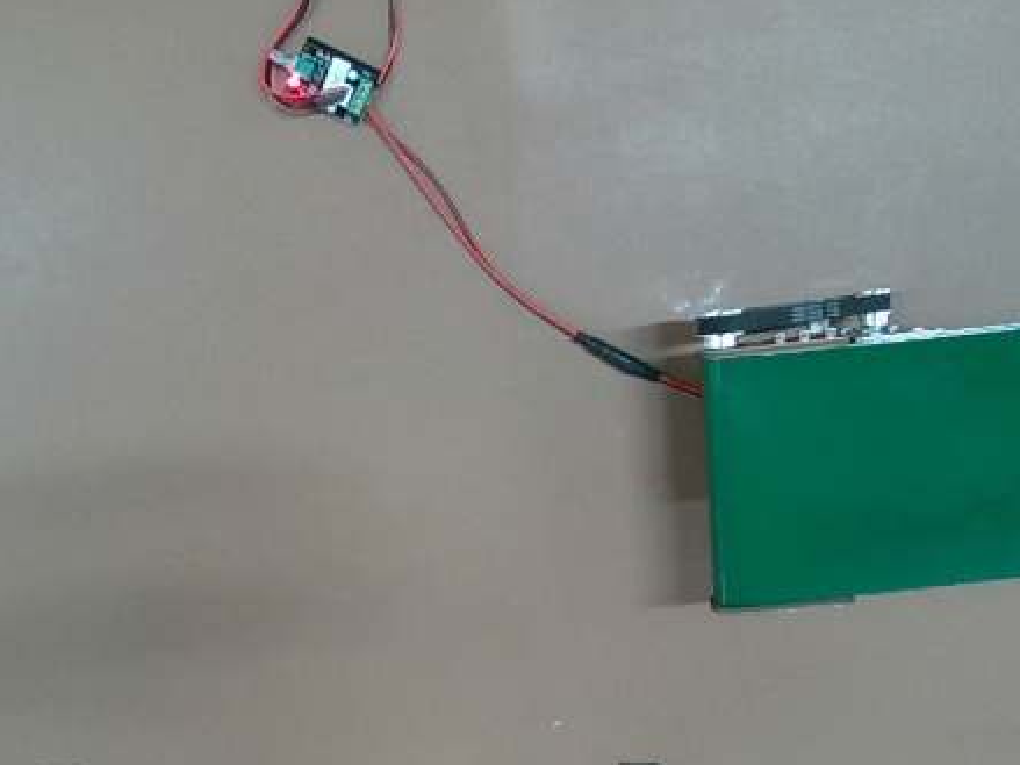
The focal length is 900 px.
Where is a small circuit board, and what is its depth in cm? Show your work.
Position in the image: (338, 77)
Opposite edges: (290, 60), (367, 99)
Apparent span = sqrt((367 - 290)^2 + (99 - 60)^2) = 86 px
Real span ≈ 5.1 cm
Depth = focal length * real span / apparent span = 900 * 5.1 / 86 = 53.4 cm
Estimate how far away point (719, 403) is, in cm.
51.4
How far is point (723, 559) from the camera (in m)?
0.532
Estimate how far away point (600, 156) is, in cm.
55.4
